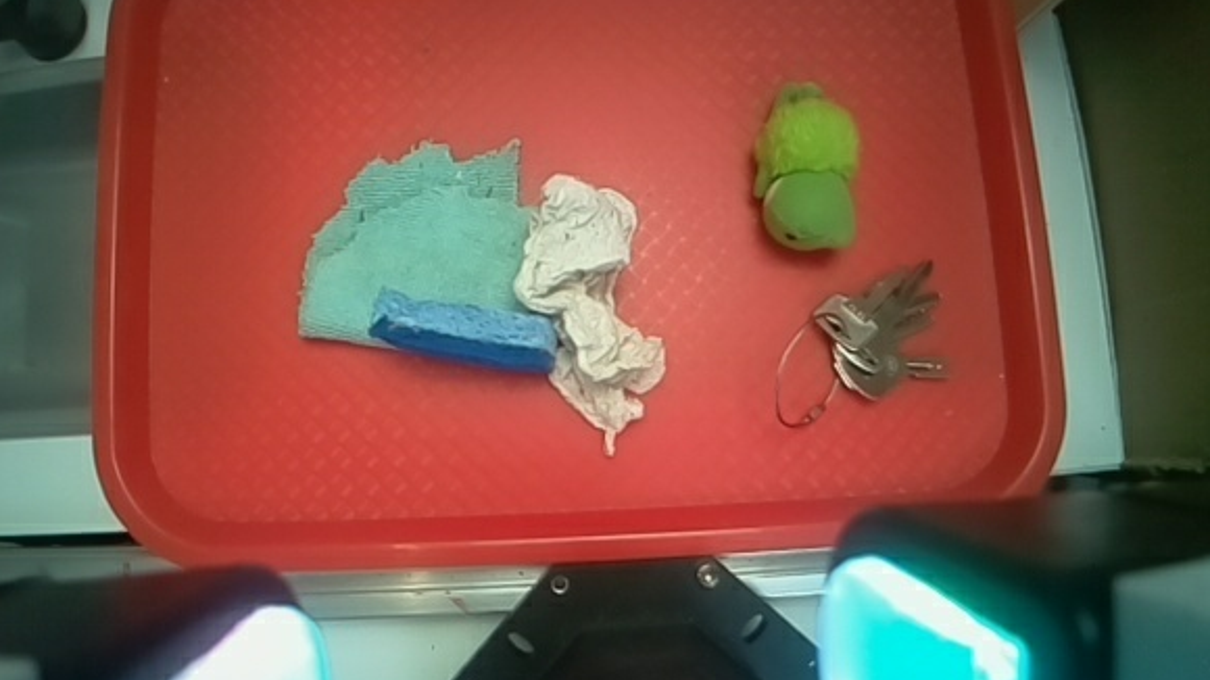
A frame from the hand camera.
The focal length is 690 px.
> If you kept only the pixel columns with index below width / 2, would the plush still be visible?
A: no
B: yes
A
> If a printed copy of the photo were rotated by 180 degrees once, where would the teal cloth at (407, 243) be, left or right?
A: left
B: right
B
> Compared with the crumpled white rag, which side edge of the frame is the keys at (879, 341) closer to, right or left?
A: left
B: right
B
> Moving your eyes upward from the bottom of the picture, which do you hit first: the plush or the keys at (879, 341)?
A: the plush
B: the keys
B
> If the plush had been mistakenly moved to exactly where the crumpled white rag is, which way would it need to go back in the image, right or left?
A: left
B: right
B
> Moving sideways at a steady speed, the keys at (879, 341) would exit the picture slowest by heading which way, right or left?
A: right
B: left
B
